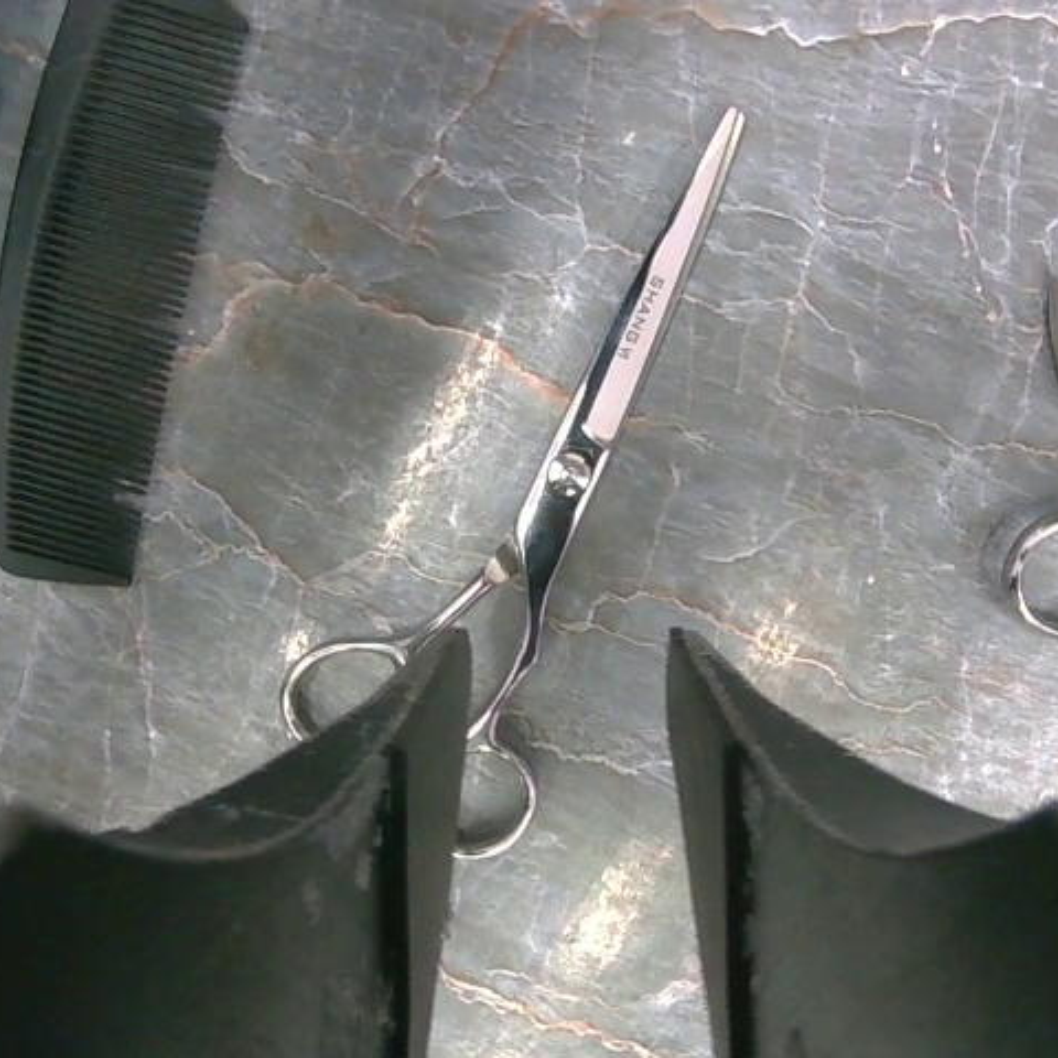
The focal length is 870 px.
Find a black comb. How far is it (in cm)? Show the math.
Location: (122, 153)
Edge pixels: (0, 263), (184, 301)
Apparent size = √((184 - 0)² + (301 - 263)²) = 188 px
Physical size ≈ 3.6 cm
Depth = focal length × physical size / apparent size = 870 × 3.6 / 188 = 16.7 cm
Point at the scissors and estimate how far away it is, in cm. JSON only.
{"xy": [532, 549], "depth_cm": 16.9}
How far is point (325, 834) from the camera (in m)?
0.069
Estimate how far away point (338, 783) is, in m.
0.084
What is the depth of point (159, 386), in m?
0.167
